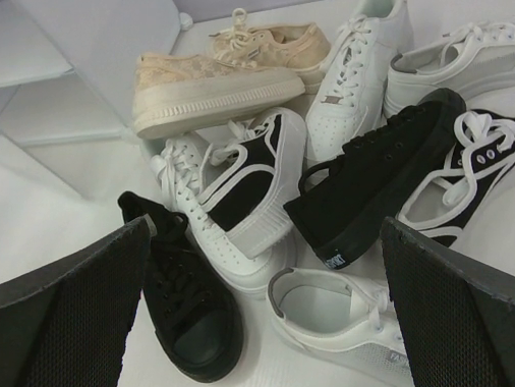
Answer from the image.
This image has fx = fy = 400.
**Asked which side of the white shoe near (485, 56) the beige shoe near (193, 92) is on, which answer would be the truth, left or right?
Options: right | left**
left

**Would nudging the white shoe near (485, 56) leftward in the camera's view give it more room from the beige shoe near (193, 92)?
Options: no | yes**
no

